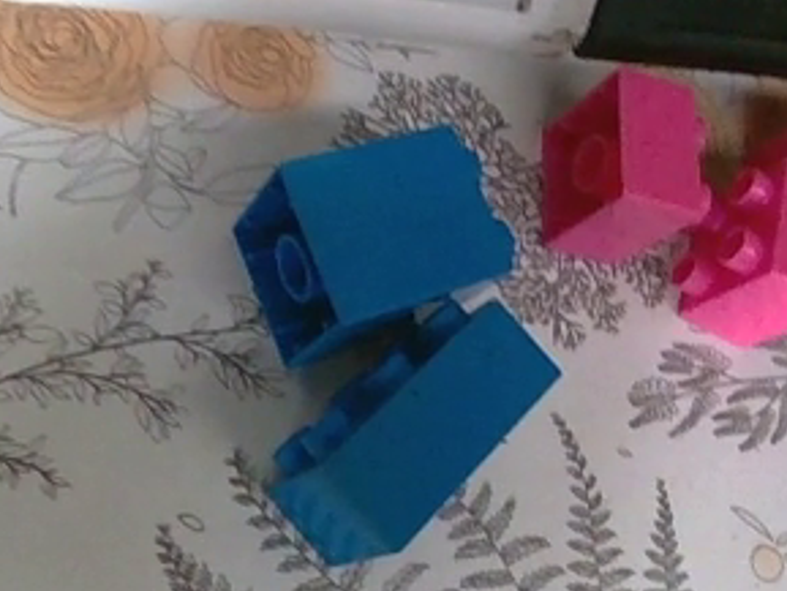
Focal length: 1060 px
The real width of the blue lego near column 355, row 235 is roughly 3.3 cm.
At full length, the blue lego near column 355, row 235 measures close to 4.9 cm.
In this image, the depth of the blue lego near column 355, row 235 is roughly 19.1 cm.
